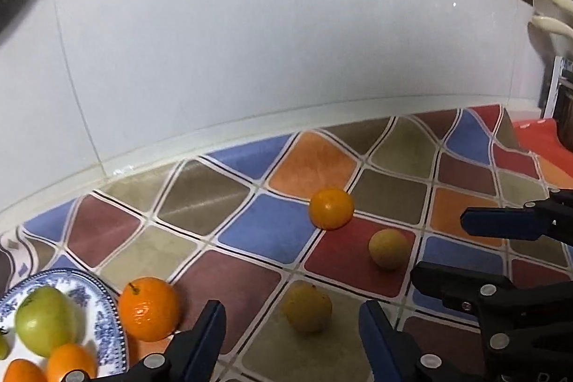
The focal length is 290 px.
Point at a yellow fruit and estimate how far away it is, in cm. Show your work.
Position in the image: (307, 308)
Edge pixels: (286, 293), (326, 324)
Span in the image = √((326 − 286)² + (324 − 293)²) = 51 px
True span ≈ 2.8 cm
Depth = focal length × true span / span in the image = 290 × 2.8 / 51 = 15.9 cm
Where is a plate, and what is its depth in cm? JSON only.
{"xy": [103, 338], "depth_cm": 14.9}
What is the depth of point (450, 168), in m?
0.28
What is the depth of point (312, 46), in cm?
23.5
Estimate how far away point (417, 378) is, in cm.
6.8
